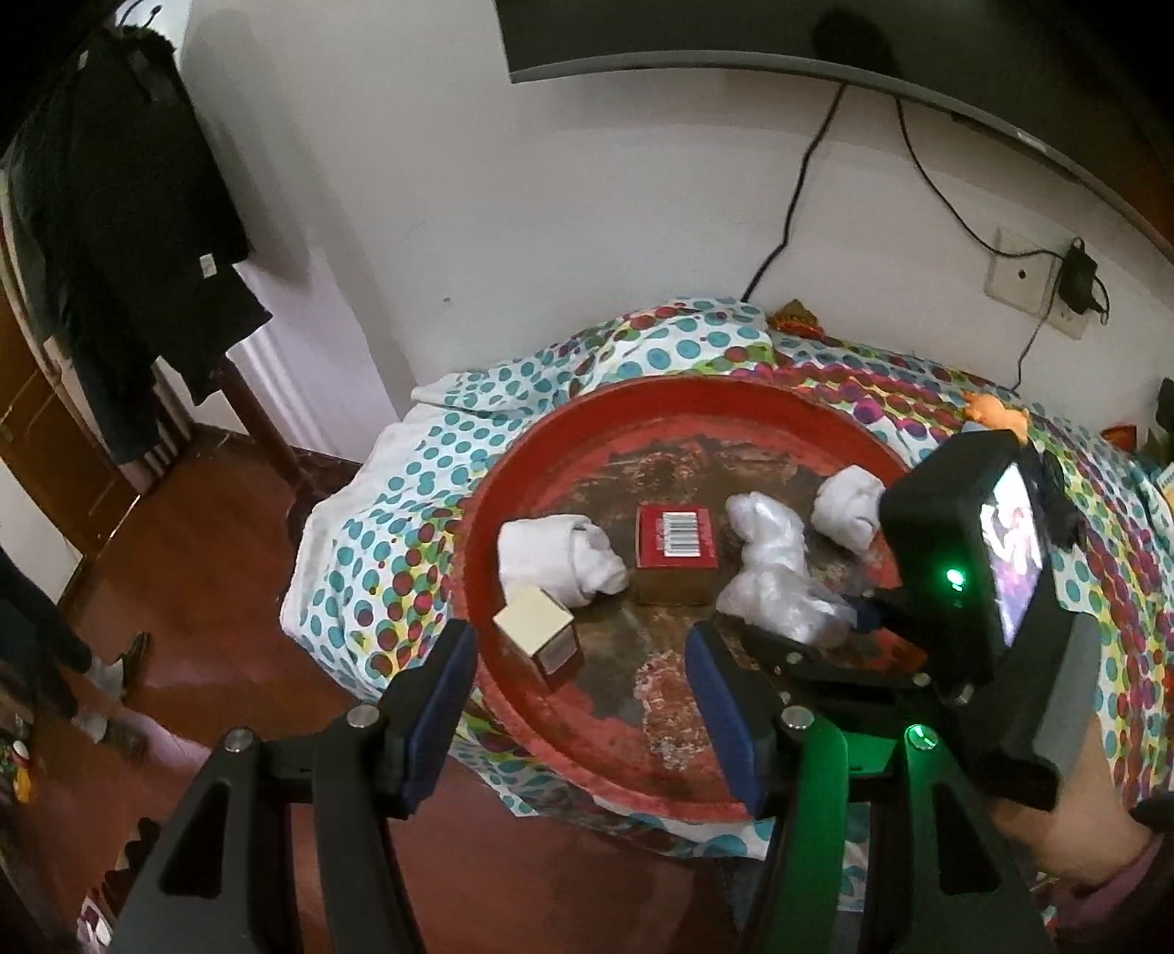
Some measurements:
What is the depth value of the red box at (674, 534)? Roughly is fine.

The red box at (674, 534) sits about 25 centimeters away.

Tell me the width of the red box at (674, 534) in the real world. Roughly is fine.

My estimate is 5 centimeters.

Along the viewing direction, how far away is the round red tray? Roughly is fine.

It's about 22 centimeters away.

